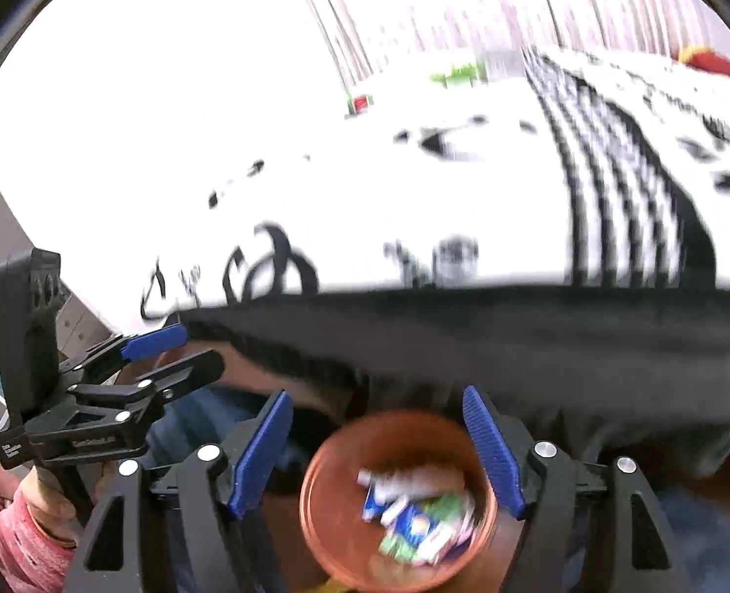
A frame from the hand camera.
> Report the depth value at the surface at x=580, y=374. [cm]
16
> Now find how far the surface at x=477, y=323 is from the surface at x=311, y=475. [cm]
31
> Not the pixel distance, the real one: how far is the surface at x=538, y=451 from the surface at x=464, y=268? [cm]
11
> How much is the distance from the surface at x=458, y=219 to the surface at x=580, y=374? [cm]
13
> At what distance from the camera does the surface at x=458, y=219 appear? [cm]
17
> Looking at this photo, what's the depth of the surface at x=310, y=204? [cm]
23
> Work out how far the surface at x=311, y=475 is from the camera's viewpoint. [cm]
34
